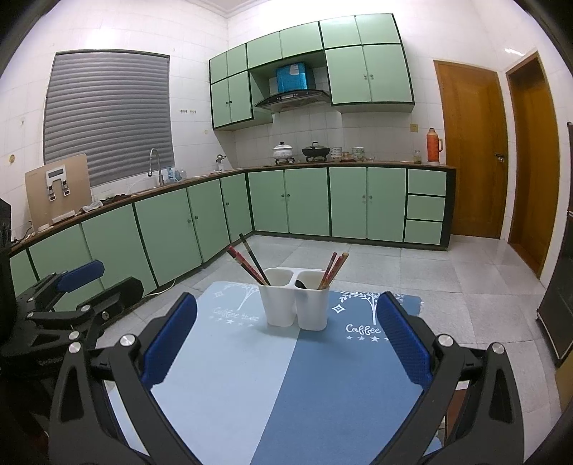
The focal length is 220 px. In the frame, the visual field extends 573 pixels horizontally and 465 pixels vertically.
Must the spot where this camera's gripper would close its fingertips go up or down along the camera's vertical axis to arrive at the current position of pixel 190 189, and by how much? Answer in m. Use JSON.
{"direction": "up", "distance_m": 0.412}

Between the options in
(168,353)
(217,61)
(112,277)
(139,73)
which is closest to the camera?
(168,353)

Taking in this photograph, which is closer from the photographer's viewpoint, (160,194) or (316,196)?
(160,194)

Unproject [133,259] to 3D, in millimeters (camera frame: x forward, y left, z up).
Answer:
(1289, 1108, -180)

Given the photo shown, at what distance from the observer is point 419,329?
0.078 meters

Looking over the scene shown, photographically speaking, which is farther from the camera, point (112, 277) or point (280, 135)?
point (280, 135)

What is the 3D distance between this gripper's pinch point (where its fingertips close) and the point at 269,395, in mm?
306

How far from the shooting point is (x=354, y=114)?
2.127m

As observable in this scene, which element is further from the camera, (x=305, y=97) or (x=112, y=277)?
(x=305, y=97)

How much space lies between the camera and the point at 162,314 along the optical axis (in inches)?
49.73

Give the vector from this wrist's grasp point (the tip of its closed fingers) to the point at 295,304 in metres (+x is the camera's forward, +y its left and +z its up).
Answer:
(0.329, -0.016, -0.117)

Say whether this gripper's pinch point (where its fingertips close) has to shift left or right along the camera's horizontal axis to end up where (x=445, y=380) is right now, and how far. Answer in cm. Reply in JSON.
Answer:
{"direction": "right", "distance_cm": 5.3}

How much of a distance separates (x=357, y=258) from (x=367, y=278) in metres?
0.336

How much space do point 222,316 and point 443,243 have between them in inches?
78.81

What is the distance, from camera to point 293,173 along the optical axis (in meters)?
2.145

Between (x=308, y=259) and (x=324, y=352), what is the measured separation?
59.58 inches

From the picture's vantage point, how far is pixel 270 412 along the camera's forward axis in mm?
275

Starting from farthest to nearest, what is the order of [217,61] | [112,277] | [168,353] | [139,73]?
[217,61]
[139,73]
[112,277]
[168,353]

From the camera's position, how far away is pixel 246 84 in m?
2.076

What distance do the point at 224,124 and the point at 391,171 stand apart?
1992 millimetres

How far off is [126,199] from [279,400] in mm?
1526

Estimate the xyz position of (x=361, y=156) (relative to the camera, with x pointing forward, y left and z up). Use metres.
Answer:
(1.895, -0.697, 0.726)

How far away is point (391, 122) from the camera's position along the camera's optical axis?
6.479 ft

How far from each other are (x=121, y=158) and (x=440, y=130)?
126.76 inches

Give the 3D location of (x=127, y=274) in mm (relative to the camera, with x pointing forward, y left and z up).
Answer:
(1247, 1139, -289)

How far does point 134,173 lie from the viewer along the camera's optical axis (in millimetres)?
1668

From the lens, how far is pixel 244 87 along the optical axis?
6.900 ft
